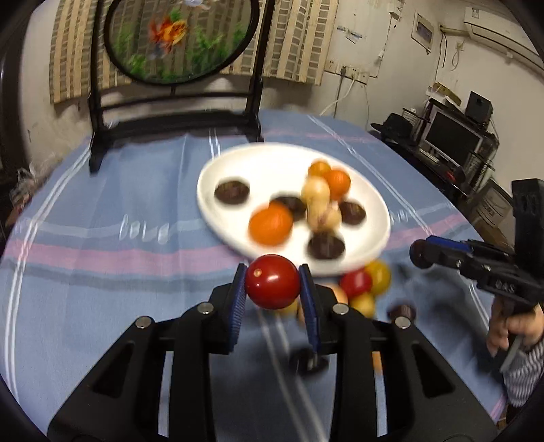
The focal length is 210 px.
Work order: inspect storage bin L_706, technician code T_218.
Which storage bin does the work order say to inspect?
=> Bin L_706
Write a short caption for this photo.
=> A robot gripper holds a shiny red ball above a striped blue cloth, near a pale dish of colorful round pieces.
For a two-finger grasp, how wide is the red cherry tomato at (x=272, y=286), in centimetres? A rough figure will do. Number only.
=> 3
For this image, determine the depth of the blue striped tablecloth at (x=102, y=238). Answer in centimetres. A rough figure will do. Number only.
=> 18
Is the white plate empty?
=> No, it isn't.
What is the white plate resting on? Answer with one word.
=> Table
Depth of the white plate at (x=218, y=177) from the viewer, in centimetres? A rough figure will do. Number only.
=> 28
